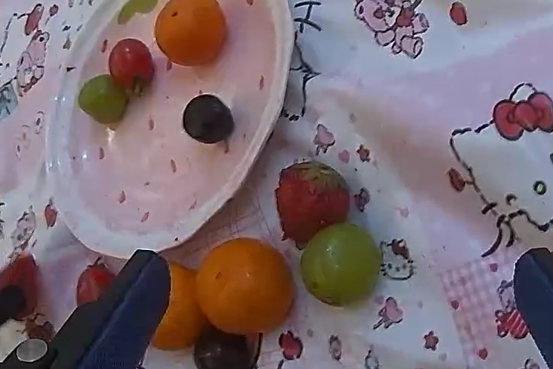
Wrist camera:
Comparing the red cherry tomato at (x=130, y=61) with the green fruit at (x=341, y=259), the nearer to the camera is the green fruit.
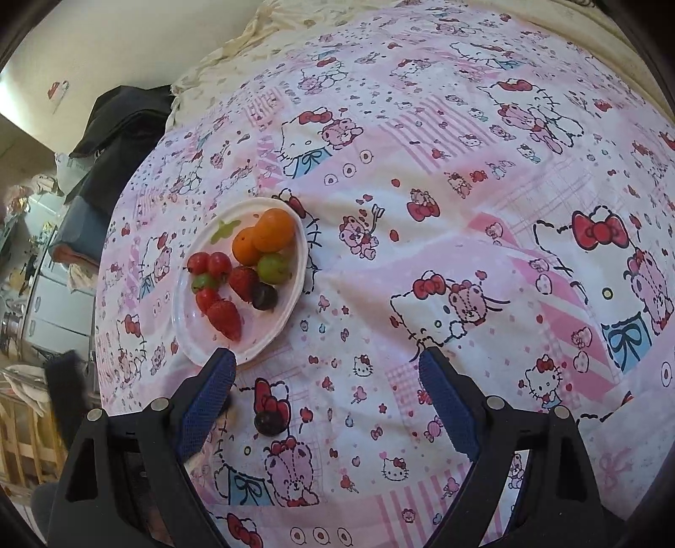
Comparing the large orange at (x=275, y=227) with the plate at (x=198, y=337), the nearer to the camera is the large orange.
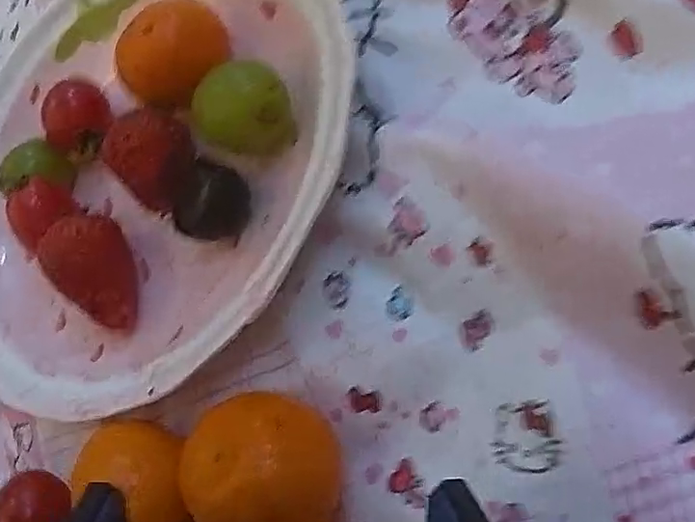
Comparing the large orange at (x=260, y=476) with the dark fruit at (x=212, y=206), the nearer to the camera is the large orange.
